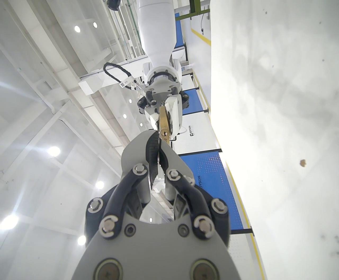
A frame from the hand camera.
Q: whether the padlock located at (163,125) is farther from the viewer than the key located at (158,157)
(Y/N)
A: Y
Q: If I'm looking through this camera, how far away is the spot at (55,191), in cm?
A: 247.2cm
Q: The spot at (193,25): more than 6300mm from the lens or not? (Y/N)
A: N
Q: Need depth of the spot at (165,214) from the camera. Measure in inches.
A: 225.8in
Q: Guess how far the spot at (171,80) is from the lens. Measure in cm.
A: 26.4cm
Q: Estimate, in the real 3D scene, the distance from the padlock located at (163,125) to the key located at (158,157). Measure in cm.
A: 5.0cm
